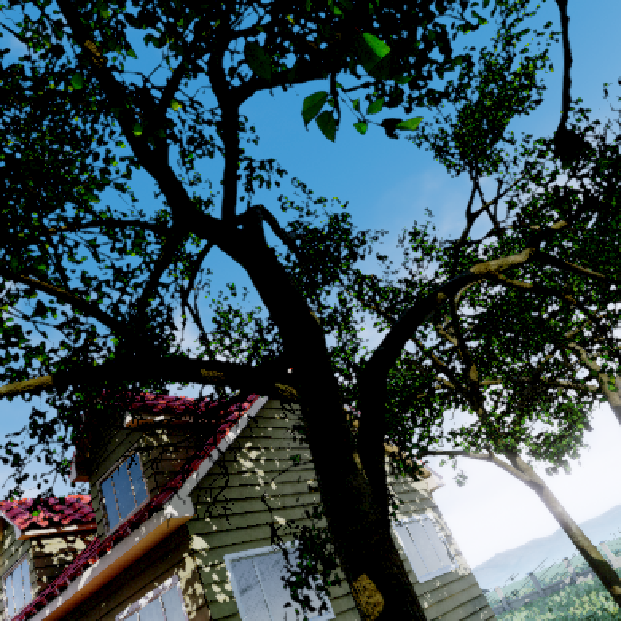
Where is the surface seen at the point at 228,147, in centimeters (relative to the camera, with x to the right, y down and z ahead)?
(-85, -162, 529)

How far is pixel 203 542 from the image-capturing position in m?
7.63

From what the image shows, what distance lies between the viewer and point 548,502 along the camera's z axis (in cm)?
2297

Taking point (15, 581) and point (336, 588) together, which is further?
point (15, 581)

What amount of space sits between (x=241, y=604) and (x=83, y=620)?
3847 mm

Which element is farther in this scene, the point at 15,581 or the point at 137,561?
the point at 15,581

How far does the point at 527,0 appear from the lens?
779 inches

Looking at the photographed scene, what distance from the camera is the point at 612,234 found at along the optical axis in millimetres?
8170

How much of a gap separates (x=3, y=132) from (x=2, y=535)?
9936 mm

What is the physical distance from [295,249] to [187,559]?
5370 mm

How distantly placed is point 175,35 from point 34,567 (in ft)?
36.0

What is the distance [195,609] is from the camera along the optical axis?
7121 mm

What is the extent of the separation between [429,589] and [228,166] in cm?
993

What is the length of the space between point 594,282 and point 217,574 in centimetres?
3214

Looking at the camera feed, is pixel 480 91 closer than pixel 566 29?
No

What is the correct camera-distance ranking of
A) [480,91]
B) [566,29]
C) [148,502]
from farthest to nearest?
[480,91] > [148,502] > [566,29]

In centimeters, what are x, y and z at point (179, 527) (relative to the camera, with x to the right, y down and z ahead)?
(-210, 346, 772)

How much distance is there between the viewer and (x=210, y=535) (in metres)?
7.81

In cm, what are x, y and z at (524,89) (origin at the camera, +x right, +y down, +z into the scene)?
(783, -802, 1990)

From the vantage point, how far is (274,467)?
9.89 metres

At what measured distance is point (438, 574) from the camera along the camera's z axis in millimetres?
11364

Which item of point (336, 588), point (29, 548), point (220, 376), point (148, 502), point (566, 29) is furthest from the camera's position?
point (29, 548)

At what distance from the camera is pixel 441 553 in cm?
1212
